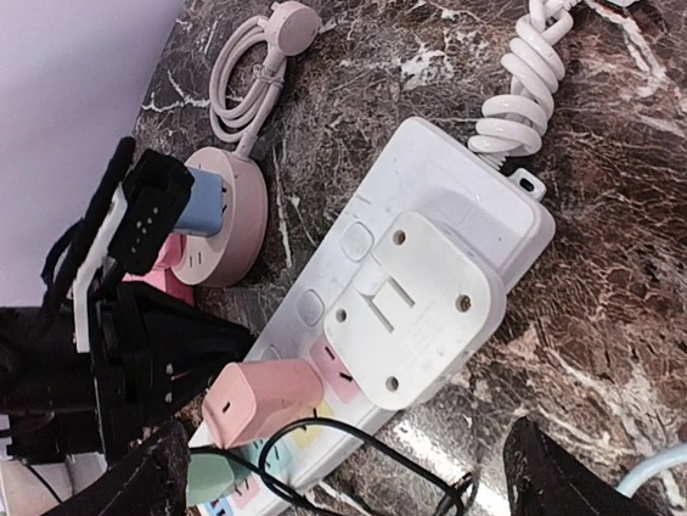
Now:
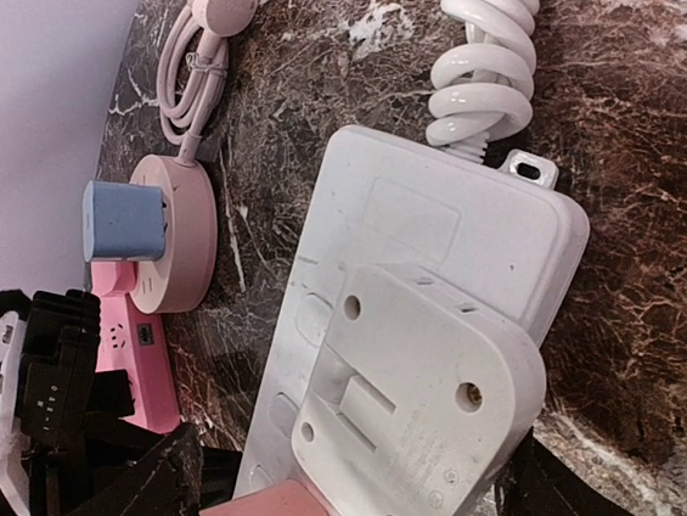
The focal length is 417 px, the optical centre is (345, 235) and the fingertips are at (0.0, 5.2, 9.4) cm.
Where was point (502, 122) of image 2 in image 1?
[520, 148]
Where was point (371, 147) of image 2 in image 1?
[429, 137]
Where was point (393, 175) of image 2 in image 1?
[440, 161]
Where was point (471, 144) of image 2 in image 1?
[495, 157]
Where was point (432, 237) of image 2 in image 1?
[455, 208]
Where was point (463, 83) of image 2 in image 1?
[501, 118]
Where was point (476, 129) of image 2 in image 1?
[502, 148]
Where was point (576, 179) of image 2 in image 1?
[563, 186]
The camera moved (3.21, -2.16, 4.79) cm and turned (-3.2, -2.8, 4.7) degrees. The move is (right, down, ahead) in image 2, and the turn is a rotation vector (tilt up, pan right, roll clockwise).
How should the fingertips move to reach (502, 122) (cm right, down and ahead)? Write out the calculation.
In image 1: (520, 148)
Lens distortion: too large to triangulate
Depth ≈ 10.0 cm
Right of the camera ≈ 4.1 cm
Down from the camera ≈ -2.9 cm
Offset = (right, down, depth) − fingertips = (4.1, -2.9, 10.0) − (0.0, 5.2, 9.4) = (4.1, -8.1, 0.6) cm
Between the fingers? no
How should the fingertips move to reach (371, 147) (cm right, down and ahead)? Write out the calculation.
In image 1: (429, 137)
Lens distortion: small
Corrected for the turn = (429, 137) rotated by (3.2, 2.8, -4.7) degrees = (442, 103)
Shift in x = 442 − 371 = 71 px
Pixels from centre = 442 − 345 = 97 px
Depth = (focal length × move right − pixels from centre × move ahead) / shift = (417 × 3.21 − 97 × 4.79) / 71 = (1338.57 − 464.63) / 71 = 873.94 / 71 = 12.3 cm
Right of the camera = (x − centre x) × depth / focal length = (371 − 345) × 12.3 / 417 = 0.8 cm
Down from the camera = (y − centre y) × depth / focal length = (147 − 235) × 12.3 / 417 = -2.6 cm
Offset = (right, down, depth) − fingertips = (0.8, -2.6, 12.3) − (0.0, 5.2, 9.4) = (0.8, -7.8, 2.9) cm
Between the fingers? no
